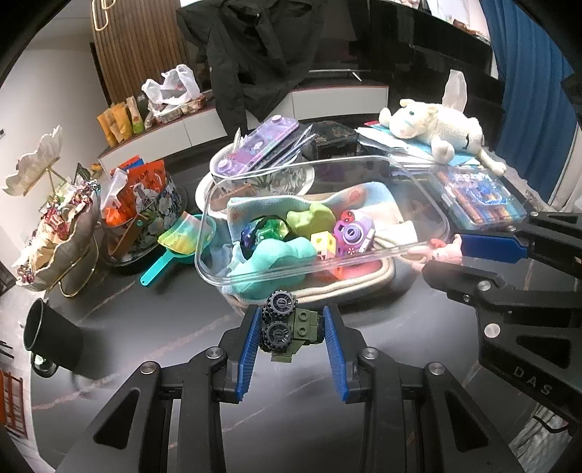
Is the gap between the camera and the spot at [232, 95] smaller than 200 centimetres?
A. Yes B. No
A.
Which is closest to the camera between the spot at [329, 78] and the spot at [381, 213]?
A. the spot at [381, 213] B. the spot at [329, 78]
A.
The spot at [267, 282] — depth?
A. 4.3 centimetres B. 9.1 centimetres C. 19.2 centimetres
C.
Need to know if the spot at [401, 140] is further from the camera than the spot at [133, 209].
A. Yes B. No
A.
Determine the distance from the spot at [232, 95] to the spot at [267, 282].
A. 1126.5 centimetres B. 533.4 centimetres C. 119.6 centimetres D. 252.6 centimetres
C.
Tell me how far into the scene the spot at [151, 166] sits, measured from the camera.
A. 52.3 centimetres B. 26.5 centimetres C. 103.1 centimetres
B.
What's the distance between the spot at [401, 140] and the spot at [381, 213]?
A. 27.7 centimetres B. 58.3 centimetres
A.
How far is the spot at [133, 209] from the spot at [329, 78]?
A. 225.8 centimetres B. 159.4 centimetres C. 319.8 centimetres D. 112.6 centimetres
B.
